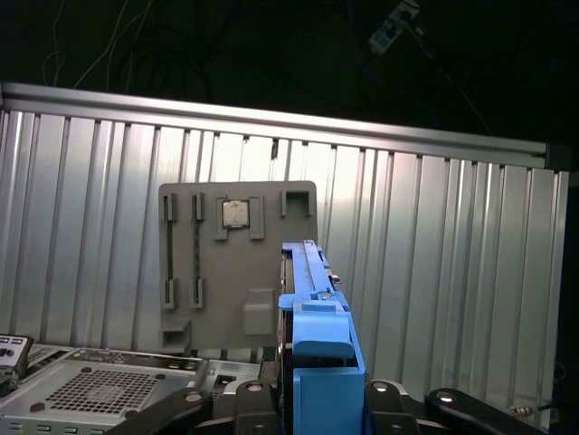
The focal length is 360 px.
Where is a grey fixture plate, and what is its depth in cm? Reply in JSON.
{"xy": [237, 263], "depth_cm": 46.9}
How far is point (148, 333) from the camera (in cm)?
47.2
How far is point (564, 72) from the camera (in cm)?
138.9
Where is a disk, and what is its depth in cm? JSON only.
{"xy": [316, 309], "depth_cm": 11.4}
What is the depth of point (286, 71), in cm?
134.0
